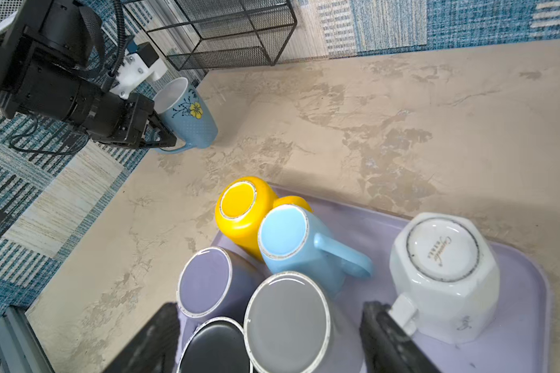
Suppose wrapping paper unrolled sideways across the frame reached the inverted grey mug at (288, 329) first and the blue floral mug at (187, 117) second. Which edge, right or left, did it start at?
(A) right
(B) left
A

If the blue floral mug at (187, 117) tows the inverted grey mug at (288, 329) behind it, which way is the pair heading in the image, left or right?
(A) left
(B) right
A

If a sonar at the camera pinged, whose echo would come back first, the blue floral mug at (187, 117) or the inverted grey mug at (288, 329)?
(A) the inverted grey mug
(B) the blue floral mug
A

